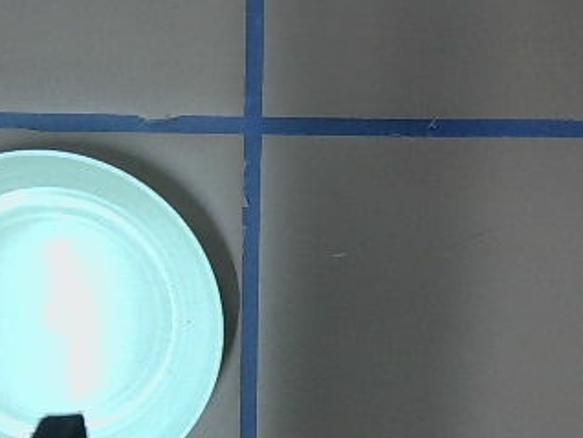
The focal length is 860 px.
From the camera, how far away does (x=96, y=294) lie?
48.9 centimetres

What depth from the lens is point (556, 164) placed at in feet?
1.60

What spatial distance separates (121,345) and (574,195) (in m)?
0.27

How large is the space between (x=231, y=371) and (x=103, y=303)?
0.09 meters

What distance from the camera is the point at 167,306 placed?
48.8 cm

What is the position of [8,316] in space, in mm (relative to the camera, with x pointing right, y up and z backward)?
(-162, -56, -490)

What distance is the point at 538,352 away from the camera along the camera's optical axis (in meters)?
0.51

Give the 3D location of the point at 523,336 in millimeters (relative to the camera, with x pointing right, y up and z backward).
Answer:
(136, -69, -504)

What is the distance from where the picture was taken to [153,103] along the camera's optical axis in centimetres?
47.7

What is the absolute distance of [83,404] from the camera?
19.65 inches

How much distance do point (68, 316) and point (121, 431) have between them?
2.94 inches

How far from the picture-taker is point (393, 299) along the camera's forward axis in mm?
499

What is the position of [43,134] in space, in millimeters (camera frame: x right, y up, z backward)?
(-139, 47, -478)

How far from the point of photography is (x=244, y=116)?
1.573 ft

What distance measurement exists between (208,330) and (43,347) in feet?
0.32

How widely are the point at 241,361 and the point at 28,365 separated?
123mm

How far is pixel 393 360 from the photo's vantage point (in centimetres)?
50.5

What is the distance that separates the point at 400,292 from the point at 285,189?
0.09 metres
